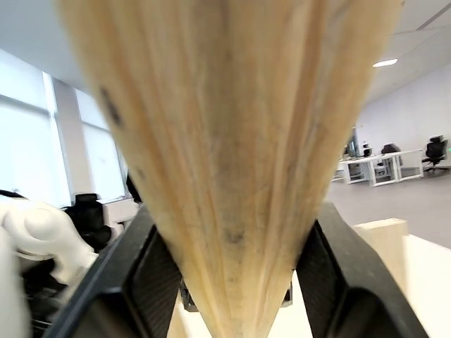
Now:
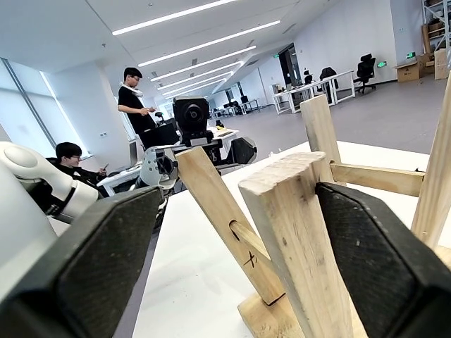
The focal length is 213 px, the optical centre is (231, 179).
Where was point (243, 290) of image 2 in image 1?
out of view
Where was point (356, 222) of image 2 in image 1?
on the gripper
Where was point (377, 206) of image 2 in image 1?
on the gripper
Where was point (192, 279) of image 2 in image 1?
out of view
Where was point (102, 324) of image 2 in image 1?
on the gripper
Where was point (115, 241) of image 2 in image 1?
on the gripper
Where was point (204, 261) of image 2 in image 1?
out of view
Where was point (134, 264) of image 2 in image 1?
on the gripper
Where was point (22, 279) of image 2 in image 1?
on the gripper
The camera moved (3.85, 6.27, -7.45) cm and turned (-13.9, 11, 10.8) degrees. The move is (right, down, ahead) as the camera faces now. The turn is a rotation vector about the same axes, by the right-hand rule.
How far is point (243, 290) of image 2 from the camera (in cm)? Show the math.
In image 1: out of view, so can't triangulate
Estimated depth ≈ 31.6 cm
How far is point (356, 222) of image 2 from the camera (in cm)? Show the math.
In image 1: it moves with the camera, so can't triangulate
Estimated depth ≈ 6.8 cm
